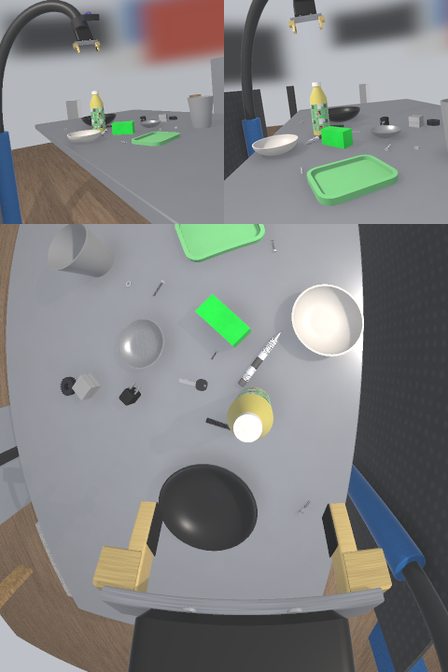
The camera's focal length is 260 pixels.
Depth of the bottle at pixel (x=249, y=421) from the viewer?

approximately 11 inches

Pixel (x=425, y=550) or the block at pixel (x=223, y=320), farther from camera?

pixel (x=425, y=550)

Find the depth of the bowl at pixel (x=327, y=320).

approximately 15 inches

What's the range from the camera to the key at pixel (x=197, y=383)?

approximately 17 inches

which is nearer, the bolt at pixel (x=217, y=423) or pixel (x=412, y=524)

the bolt at pixel (x=217, y=423)

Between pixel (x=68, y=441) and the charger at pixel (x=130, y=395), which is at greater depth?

pixel (x=68, y=441)

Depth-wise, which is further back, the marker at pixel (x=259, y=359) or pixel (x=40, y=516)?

pixel (x=40, y=516)

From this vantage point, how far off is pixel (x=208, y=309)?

approximately 14 inches

